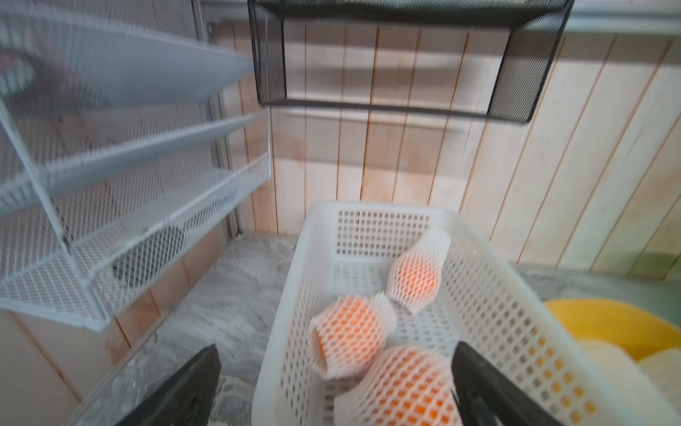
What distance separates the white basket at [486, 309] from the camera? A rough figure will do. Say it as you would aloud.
Twenty-seven centimetres

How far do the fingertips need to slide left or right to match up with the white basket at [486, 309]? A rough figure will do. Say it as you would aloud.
Right seventeen centimetres

